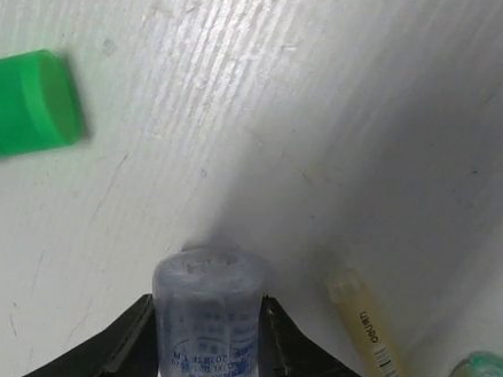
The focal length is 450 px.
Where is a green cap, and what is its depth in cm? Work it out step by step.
Position in the image: (12, 105)
Opposite edges: (1, 58), (20, 152)
Span in the image = sqrt((20 - 1)**2 + (152 - 58)**2) = 96 px
True span ~ 2.5 cm
Depth = focal length * true span / span in the image = 450 * 2.5 / 96 = 11.7 cm
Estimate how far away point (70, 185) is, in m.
0.147
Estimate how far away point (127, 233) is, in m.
0.150
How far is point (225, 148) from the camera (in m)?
0.131
